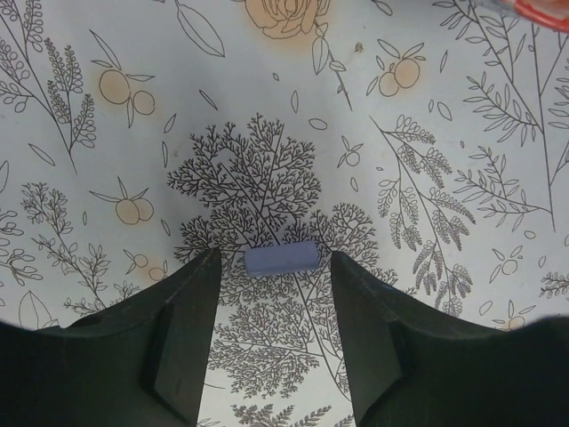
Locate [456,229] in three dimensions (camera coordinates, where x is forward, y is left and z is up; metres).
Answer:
(0.155, -0.080, -0.006)

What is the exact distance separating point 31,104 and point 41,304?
3.42 inches

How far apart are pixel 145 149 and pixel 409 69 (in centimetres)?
10.3

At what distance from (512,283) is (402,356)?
138 mm

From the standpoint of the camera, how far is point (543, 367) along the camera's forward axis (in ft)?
0.118

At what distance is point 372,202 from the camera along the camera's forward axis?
0.484 feet

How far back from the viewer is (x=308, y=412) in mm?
192

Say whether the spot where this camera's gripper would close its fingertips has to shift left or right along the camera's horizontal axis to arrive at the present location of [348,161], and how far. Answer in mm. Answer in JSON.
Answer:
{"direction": "right", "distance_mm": 30}

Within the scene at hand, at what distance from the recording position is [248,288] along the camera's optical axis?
159 millimetres

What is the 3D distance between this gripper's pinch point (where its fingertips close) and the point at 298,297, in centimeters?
2.6

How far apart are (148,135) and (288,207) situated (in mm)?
61

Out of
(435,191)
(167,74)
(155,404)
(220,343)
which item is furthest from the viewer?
(220,343)

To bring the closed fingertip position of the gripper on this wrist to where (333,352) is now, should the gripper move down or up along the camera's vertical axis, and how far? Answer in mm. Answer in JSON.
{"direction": "down", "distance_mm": 51}

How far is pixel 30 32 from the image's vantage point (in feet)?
0.378

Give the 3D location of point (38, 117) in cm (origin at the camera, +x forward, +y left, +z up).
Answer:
(12.5, 8.7, 3.6)

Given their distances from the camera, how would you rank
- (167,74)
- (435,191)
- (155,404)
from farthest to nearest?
(435,191), (167,74), (155,404)

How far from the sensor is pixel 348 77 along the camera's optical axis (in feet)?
0.420

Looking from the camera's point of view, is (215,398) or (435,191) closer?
(435,191)

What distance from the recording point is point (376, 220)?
151mm

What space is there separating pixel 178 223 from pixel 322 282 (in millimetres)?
69

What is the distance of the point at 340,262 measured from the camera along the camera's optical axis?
0.130 metres

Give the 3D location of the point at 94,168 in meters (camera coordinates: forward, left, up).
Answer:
(0.133, 0.070, 0.019)

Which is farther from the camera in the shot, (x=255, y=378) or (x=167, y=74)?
(x=255, y=378)

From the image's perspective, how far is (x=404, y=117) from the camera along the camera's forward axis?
135 millimetres

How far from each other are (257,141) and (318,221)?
0.139ft

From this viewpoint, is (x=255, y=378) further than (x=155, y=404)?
Yes

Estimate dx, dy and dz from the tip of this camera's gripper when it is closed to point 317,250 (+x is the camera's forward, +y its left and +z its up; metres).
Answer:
(0.005, -0.019, 0.003)
